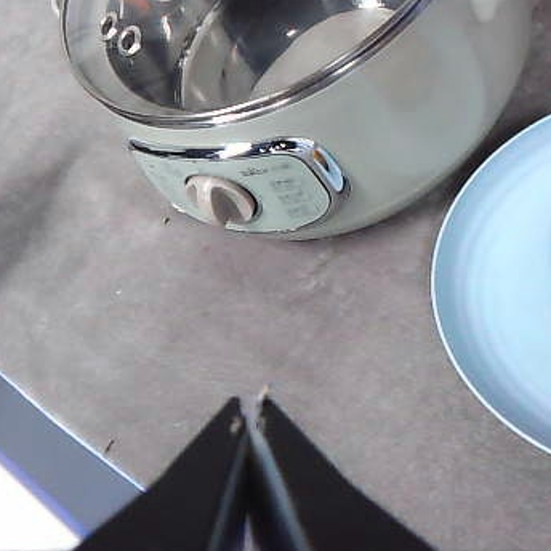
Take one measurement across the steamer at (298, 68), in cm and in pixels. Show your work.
Physical size ≈ 24.3 cm
Endpoints: (72, 68), (521, 68)
Apparent size = 521 - 72 = 449 px
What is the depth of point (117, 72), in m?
0.41
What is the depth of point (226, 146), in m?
0.35
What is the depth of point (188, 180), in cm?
38.0
